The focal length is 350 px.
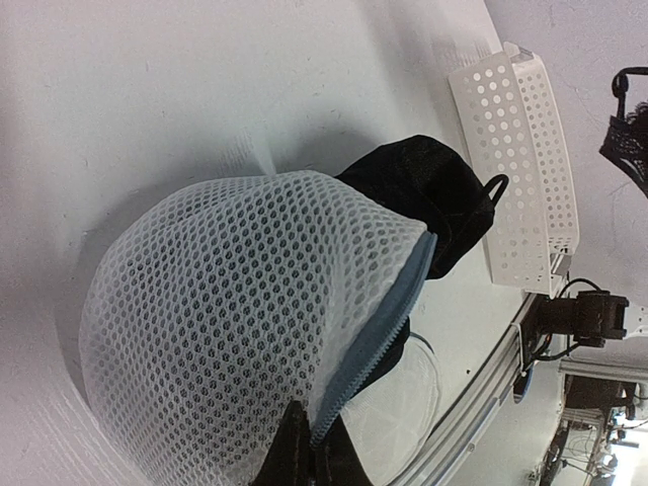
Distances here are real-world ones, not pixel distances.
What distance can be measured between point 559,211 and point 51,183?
0.606 m

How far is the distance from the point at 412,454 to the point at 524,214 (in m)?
0.281

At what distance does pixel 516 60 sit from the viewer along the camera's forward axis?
34.4cm

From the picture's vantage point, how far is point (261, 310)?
108 mm

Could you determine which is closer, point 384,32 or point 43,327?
point 43,327

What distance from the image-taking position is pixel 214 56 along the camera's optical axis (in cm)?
18.7

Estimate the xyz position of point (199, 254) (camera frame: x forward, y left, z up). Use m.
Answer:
(0.119, 0.041, -0.006)

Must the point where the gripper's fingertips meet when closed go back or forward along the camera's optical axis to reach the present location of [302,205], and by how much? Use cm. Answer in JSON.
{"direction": "forward", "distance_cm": 2.5}

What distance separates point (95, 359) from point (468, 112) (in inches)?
15.65

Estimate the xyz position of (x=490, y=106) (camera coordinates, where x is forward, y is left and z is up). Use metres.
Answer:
(0.323, -0.189, 0.141)

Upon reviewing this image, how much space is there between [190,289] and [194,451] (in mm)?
61

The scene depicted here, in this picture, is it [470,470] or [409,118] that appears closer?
[409,118]

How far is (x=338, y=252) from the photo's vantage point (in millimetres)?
102

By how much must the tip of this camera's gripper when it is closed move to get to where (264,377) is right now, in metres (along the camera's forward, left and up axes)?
(0.011, 0.015, 0.008)

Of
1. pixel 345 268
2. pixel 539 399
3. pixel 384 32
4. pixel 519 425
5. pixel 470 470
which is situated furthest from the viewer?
pixel 539 399

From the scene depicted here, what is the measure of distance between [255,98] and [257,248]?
0.130 metres

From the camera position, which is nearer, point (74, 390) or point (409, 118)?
point (74, 390)

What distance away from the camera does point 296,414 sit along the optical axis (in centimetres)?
8.1

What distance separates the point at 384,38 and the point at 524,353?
0.475 metres

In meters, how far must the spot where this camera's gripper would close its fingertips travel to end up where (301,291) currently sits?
0.039

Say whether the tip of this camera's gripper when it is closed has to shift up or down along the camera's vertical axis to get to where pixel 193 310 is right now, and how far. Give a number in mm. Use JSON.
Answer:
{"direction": "up", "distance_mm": 27}

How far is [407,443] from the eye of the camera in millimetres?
282

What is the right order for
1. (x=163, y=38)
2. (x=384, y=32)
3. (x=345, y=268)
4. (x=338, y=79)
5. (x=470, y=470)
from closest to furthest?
(x=345, y=268)
(x=163, y=38)
(x=338, y=79)
(x=384, y=32)
(x=470, y=470)

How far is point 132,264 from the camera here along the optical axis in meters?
0.130

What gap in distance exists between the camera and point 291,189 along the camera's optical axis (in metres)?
0.123

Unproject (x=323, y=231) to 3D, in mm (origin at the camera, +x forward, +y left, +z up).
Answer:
(110, -3, 2)

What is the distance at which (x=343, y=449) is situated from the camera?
0.067 metres
